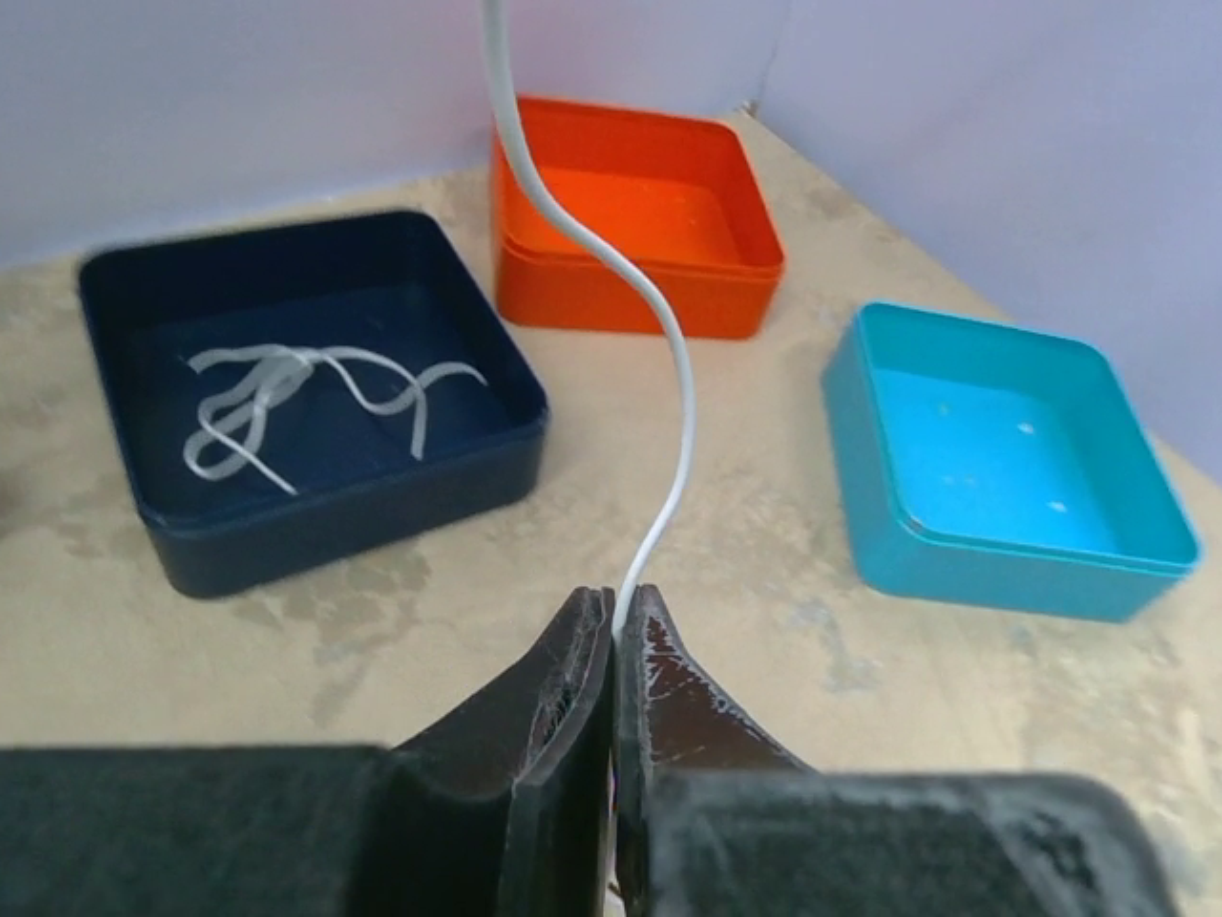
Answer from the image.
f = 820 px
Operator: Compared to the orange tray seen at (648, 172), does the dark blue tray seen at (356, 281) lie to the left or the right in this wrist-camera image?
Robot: left
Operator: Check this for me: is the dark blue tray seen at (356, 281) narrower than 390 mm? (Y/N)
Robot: Y
